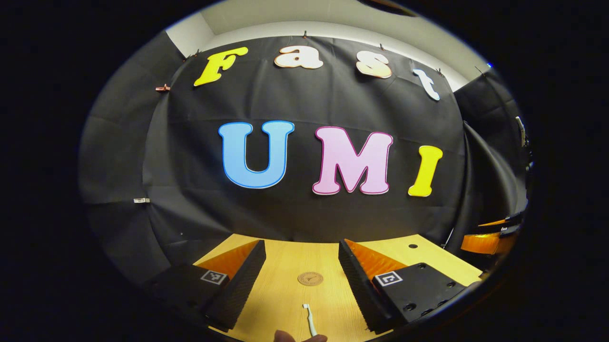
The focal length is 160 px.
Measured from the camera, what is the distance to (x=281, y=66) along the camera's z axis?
54.0 centimetres

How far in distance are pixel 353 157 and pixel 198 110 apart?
2.577 ft

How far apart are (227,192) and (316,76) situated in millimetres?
718

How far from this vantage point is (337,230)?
65.4 centimetres

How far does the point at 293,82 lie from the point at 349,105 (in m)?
0.27

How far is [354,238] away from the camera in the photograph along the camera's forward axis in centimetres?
66.3

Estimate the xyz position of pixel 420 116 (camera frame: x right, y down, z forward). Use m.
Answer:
(0.570, -0.322, 0.531)

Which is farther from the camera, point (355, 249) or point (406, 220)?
point (406, 220)

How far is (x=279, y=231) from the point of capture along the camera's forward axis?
2.238 feet

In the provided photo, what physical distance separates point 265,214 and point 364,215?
44.9cm

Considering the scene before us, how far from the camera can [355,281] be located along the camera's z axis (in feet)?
0.27

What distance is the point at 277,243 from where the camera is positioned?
26.51 inches

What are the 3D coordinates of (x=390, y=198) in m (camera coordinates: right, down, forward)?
(0.400, 0.129, 0.617)

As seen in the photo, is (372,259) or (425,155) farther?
(425,155)

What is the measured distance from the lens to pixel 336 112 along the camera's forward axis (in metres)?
0.57

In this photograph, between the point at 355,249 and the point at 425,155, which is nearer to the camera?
the point at 355,249

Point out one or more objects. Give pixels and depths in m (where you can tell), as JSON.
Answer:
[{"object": "round coaster", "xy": [310, 278], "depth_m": 0.420}, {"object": "toothbrush", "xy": [310, 320]}]

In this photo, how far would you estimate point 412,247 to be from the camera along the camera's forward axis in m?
0.55
